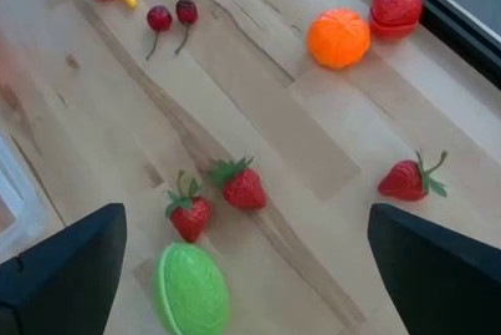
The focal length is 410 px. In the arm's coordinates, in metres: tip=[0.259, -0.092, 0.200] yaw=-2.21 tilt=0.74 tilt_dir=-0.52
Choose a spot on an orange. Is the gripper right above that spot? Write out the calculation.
Orange: at (340, 29)
Spot straight below the gripper: (265, 279)
Gap right in the image ≈ 0.071 m
Gap up in the image ≈ 0.195 m
Image right, in the arm's axes = (cos(yaw), sin(yaw)) = (cos(-2.21), sin(-2.21)) = (-0.597, -0.803)
Image up, in the arm's axes = (-sin(yaw), cos(yaw)) = (0.803, -0.597)
Move = gap right · image right + gap up · image up = 0.071 · (-0.597, -0.803) + 0.195 · (0.803, -0.597) = (0.114, -0.173) m
Goal = tip + move = (0.259, -0.092) + (0.114, -0.173) = (0.373, -0.265) m
Distance to move = √(0.114² + (-0.173)²) = 0.207 m
Lined up (within 0.02 m)? 0.207 ≥ 0.02, so no
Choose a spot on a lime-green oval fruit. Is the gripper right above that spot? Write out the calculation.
Lime-green oval fruit: at (193, 303)
Spot straight below the gripper: (265, 279)
Gap right in the image ≈ -0.047 m
Gap up in the image ≈ -0.017 m
Image right, in the arm's axes = (cos(yaw), sin(yaw)) = (cos(-2.21), sin(-2.21)) = (-0.597, -0.803)
Image up, in the arm's axes = (-sin(yaw), cos(yaw)) = (0.803, -0.597)
Move = gap right · image right + gap up · image up = -0.047 · (-0.597, -0.803) + (-0.017) · (0.803, -0.597) = (0.014, 0.048) m
Goal = tip + move = (0.259, -0.092) + (0.014, 0.048) = (0.273, -0.044) m
Distance to move = √(0.014² + 0.048²) = 0.050 m
Lined up (within 0.02 m)? 0.050 ≥ 0.02, so no
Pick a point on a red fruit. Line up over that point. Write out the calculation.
Red fruit: at (405, 184)
Spot straight below the gripper: (265, 279)
Gap right in the image ≈ 0.107 m
Gap up in the image ≈ 0.064 m
Image right, in the arm's axes = (cos(yaw), sin(yaw)) = (cos(-2.21), sin(-2.21)) = (-0.597, -0.803)
Image up, in the arm's axes = (-sin(yaw), cos(yaw)) = (0.803, -0.597)
Move = gap right · image right + gap up · image up = 0.107 · (-0.597, -0.803) + 0.064 · (0.803, -0.597) = (-0.012, -0.124) m
Goal = tip + move = (0.259, -0.092) + (-0.012, -0.124) = (0.247, -0.216) m
Distance to move = √((-0.012)² + (-0.124)²) = 0.125 m
Lined up already (within 0.02 m)? 0.125 ≥ 0.02, so no
